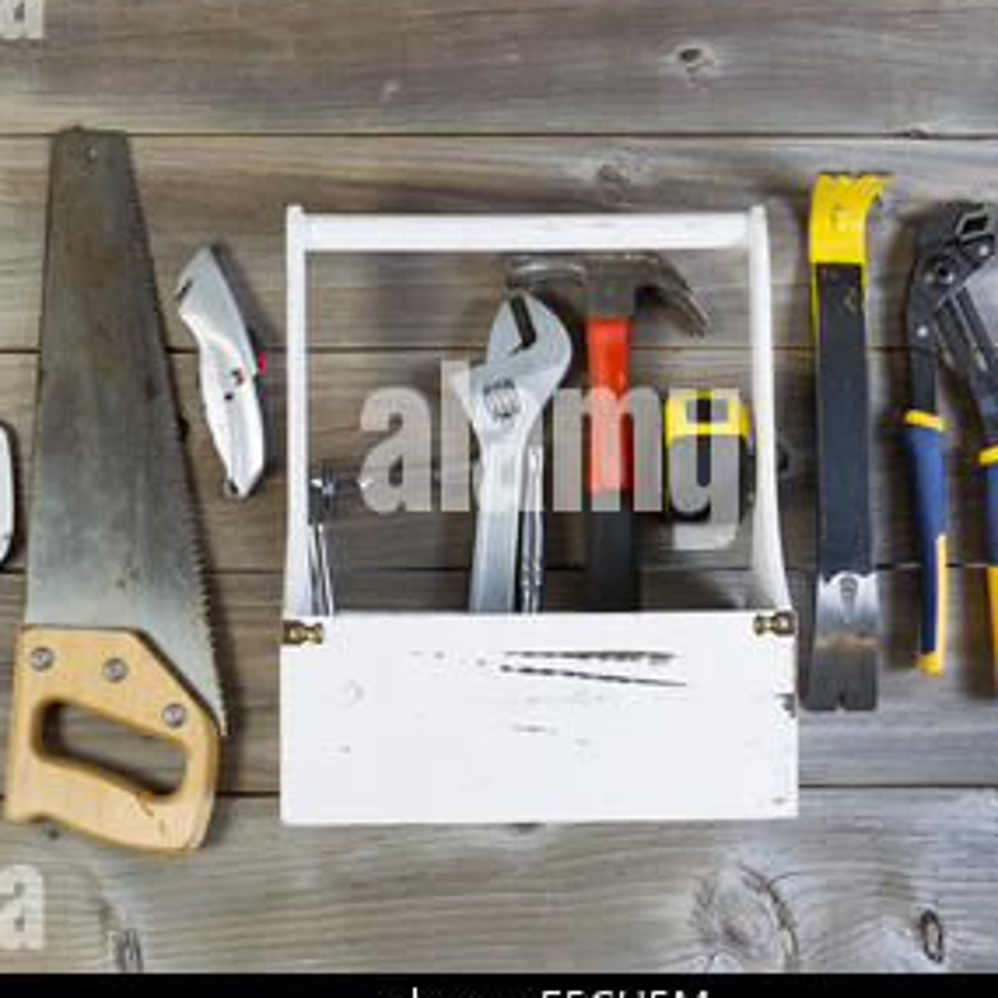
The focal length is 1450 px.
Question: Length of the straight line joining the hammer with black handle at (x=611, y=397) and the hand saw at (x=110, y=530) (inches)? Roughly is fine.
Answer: 13 inches.

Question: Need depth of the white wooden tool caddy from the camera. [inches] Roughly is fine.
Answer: 32 inches.

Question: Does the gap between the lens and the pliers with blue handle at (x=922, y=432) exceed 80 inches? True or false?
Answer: False.

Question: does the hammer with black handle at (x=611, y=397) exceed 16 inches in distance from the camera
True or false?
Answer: True.

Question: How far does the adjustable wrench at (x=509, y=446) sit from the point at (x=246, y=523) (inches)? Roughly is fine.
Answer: 7 inches.

